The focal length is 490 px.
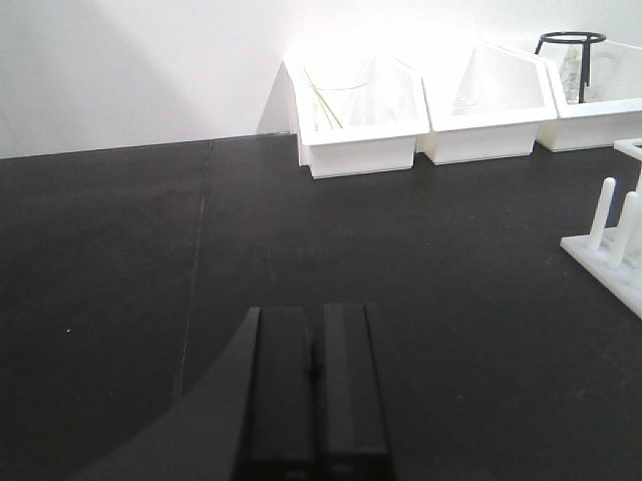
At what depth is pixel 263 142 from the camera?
0.771 m

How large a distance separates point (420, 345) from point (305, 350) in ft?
0.913

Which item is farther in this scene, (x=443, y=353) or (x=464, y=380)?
(x=443, y=353)

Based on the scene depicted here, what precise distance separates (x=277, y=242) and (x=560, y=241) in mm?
270

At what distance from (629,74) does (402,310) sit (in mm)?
537

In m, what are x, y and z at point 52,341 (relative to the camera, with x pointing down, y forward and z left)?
(0.095, 0.385, 0.199)

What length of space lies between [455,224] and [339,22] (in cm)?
40.4

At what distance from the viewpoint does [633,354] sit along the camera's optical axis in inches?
13.15

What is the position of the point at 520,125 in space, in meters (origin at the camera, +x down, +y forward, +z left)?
(-0.116, 0.614, -0.260)

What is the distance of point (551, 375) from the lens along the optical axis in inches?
12.75

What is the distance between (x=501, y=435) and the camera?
28.7 cm

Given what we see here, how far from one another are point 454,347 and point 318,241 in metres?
0.185

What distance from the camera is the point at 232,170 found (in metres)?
0.676

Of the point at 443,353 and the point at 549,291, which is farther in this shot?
the point at 549,291

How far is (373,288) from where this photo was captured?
1.372ft

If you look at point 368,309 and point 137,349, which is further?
point 137,349

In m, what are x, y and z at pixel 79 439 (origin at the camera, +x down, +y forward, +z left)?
(0.134, 0.302, 0.140)

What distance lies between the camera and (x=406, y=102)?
635 mm

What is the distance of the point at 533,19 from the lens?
0.785 metres

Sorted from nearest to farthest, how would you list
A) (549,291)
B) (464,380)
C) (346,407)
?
1. (346,407)
2. (464,380)
3. (549,291)

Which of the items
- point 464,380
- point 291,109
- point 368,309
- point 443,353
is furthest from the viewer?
point 291,109

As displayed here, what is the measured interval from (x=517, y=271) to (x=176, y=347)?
0.947ft

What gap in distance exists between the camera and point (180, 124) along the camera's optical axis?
2.595 ft
